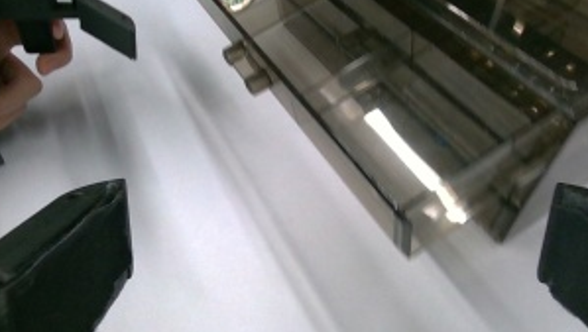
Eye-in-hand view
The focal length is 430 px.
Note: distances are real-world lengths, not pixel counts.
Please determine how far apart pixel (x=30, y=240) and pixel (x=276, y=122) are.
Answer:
around 23.7 cm
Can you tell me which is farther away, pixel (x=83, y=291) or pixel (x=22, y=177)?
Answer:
pixel (x=22, y=177)
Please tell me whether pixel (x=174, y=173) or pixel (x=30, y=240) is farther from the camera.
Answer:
pixel (x=174, y=173)
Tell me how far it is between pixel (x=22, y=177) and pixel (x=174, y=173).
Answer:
around 11.9 cm
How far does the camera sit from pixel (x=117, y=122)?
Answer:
around 32.2 cm
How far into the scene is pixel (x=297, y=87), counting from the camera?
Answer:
around 31.2 cm
